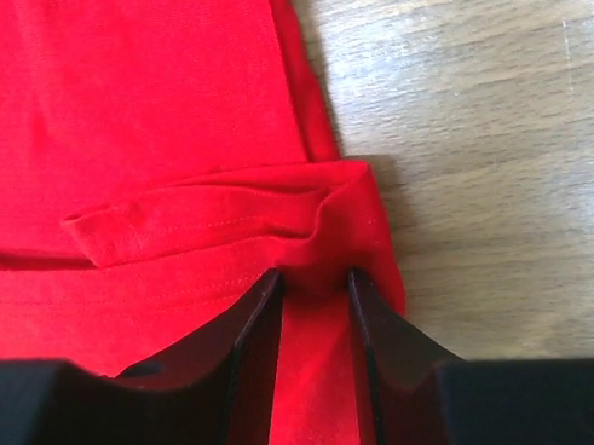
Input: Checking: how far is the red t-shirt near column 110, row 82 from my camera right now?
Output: approx. 15.7 cm
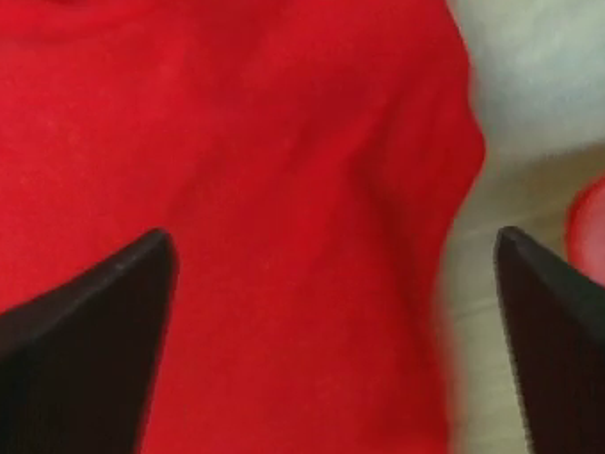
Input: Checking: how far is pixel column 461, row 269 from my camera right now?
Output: approx. 27.0 cm
